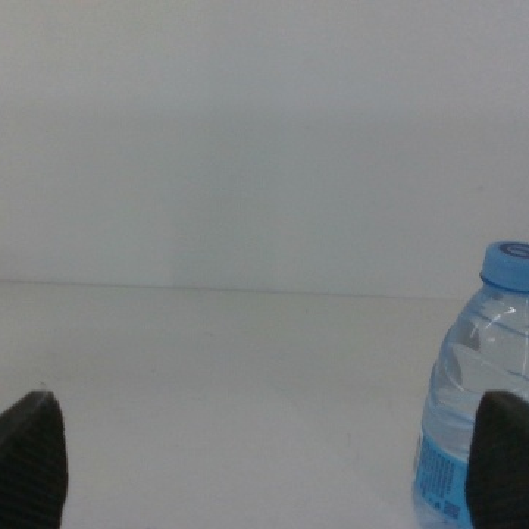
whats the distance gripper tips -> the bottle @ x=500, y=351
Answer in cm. 21.1 cm
